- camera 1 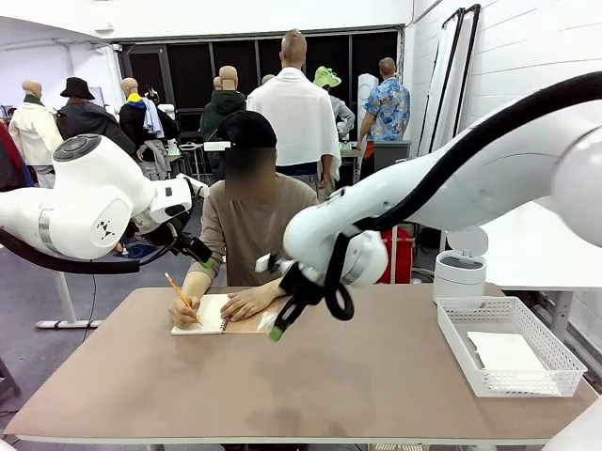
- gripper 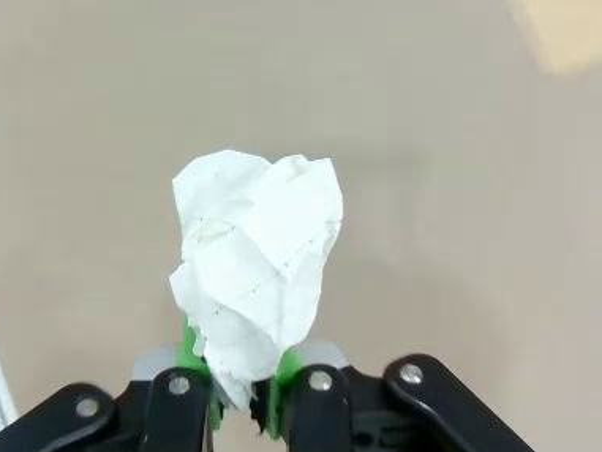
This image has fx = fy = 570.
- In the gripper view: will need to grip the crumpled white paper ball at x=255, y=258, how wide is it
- roughly 3.0 cm
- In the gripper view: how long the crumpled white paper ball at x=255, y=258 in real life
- roughly 5.2 cm
